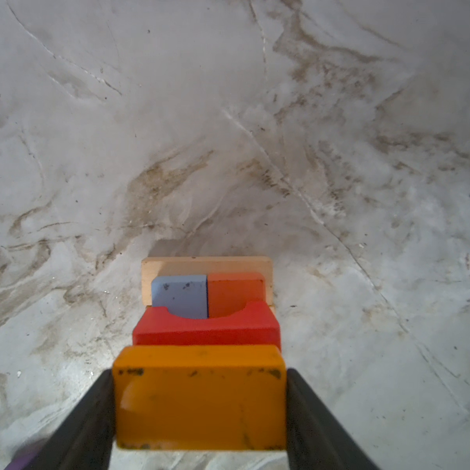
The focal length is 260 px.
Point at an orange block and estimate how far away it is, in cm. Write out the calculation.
Position in the image: (234, 291)
Edges: (208, 296), (265, 293)
Apparent size = √((265 − 208)² + (296 − 293)²) = 57 px
Actual size ≈ 2.9 cm
Distance from the camera = focal length × actual size / apparent size = 260 × 2.9 / 57 = 13.2 cm
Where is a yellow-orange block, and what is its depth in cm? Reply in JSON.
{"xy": [199, 402], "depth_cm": 8.5}
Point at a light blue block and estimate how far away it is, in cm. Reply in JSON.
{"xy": [179, 295], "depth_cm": 13.5}
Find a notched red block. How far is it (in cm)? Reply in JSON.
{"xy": [206, 329], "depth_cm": 10.5}
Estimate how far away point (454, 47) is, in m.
0.150
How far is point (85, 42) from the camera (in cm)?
16.0
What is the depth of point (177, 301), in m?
0.135
